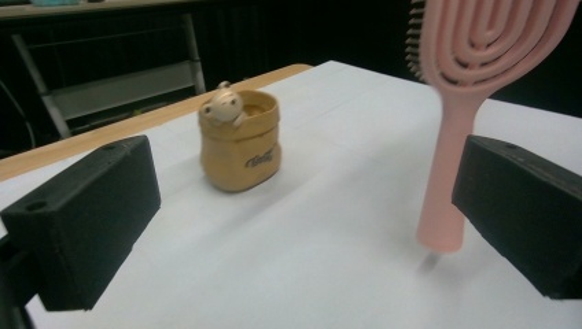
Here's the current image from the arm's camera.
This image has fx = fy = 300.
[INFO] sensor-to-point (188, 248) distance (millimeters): 240
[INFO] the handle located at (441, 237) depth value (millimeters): 196
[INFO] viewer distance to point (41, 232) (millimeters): 52
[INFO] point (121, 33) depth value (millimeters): 1486
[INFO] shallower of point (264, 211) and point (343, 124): point (264, 211)
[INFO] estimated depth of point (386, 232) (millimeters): 254
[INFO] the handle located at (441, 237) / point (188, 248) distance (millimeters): 188
